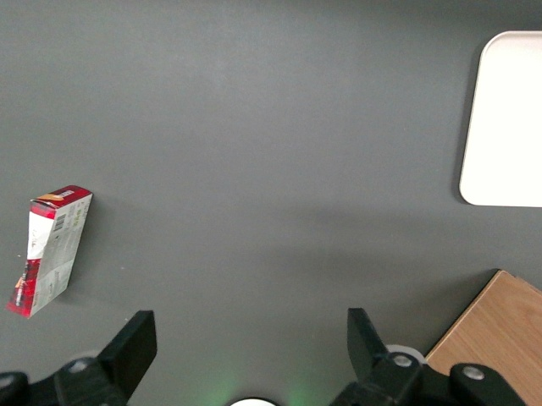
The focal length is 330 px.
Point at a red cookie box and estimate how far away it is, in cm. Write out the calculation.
Position in the image: (49, 249)
Edge pixels: (29, 317), (64, 186)
Size in the image = sqrt((64 - 29)^2 + (317 - 186)^2) = 136 px
Real size: about 22.7 cm
Depth = focal length * real size / size in the image = 330 * 22.7 / 136 = 55.1 cm
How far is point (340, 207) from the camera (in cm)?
57.6
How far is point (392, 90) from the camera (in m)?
0.524
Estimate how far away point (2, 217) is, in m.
0.613
